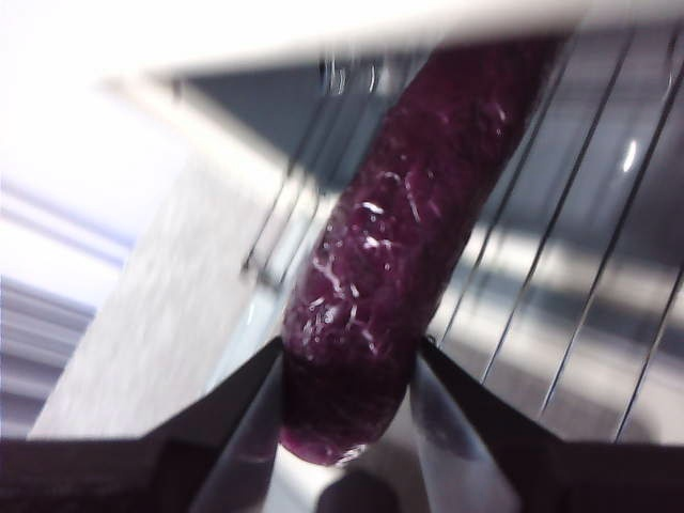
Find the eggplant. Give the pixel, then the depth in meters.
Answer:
(401, 257), 0.106 meters

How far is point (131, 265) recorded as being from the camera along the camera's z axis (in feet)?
2.005

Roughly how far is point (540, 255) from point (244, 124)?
0.624 ft

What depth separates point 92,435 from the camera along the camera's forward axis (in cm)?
50.2

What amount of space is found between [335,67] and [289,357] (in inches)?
10.62

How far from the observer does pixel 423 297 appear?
0.109m

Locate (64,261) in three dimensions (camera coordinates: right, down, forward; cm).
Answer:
(-67.5, 1.5, 114.5)

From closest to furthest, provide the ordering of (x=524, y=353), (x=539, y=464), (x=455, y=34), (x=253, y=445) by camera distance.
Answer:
(x=539, y=464)
(x=253, y=445)
(x=455, y=34)
(x=524, y=353)

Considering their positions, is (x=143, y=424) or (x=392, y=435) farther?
(x=143, y=424)

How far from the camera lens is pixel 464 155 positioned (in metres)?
0.110

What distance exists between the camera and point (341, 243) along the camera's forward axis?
10.9 cm

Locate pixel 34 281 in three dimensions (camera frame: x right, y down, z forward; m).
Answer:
(-0.729, 0.062, 1.118)

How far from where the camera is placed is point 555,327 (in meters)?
0.243

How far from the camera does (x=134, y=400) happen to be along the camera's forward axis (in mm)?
478

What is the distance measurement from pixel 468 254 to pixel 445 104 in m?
0.146

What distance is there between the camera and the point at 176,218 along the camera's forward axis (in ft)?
1.909

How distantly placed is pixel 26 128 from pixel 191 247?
2.510 ft

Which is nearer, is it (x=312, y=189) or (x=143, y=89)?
(x=143, y=89)
